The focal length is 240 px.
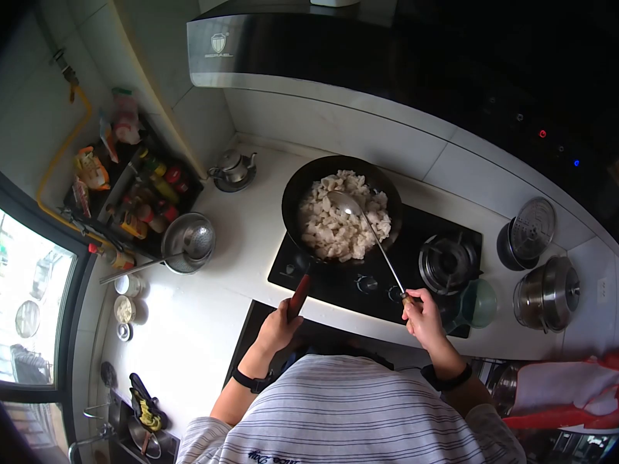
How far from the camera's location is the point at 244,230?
84.9cm

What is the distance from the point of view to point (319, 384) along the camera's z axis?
29.5cm

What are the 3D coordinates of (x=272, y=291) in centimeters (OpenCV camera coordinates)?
(-12.0, 19.4, 75.1)

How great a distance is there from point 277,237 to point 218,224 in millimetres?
228

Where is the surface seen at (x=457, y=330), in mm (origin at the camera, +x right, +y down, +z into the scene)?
(516, 353, 669)

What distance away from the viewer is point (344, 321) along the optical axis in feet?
2.36

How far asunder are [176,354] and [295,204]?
66.7 centimetres

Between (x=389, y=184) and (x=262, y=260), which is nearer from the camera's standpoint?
(x=389, y=184)

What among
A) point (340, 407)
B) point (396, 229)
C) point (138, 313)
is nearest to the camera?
point (340, 407)

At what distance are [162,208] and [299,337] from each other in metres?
0.97

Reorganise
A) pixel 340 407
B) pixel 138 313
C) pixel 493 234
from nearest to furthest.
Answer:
pixel 340 407, pixel 138 313, pixel 493 234

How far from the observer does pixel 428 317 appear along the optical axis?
0.40 m

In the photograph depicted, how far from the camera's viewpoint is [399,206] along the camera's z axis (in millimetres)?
653

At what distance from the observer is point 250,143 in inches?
36.90

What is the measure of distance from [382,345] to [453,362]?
0.95 m

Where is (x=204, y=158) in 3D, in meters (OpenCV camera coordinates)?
(-0.388, -0.266, 0.786)

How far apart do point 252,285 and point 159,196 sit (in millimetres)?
487

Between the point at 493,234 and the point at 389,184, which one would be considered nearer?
the point at 389,184

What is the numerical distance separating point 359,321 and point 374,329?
0.06 metres

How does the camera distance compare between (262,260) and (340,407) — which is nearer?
(340,407)

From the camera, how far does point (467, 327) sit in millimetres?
669

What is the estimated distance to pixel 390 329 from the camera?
2.323 ft

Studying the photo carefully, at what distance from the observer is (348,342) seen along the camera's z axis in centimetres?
120.5
